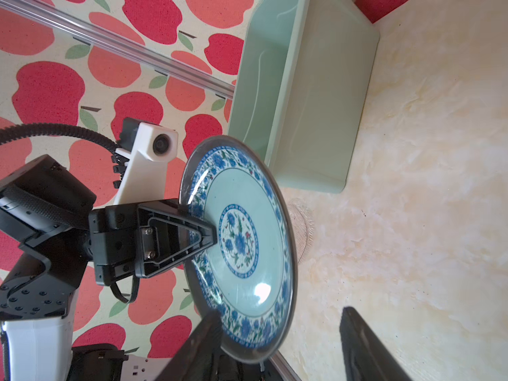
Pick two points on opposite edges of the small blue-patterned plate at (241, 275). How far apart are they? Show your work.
Physical size ≈ 15.5 cm
Edges: (231, 137), (247, 362)
Apparent size = sqrt((247 - 231)^2 + (362 - 137)^2) = 226 px
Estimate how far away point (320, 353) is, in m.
0.439
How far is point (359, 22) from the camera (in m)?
0.392
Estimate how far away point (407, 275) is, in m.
0.324
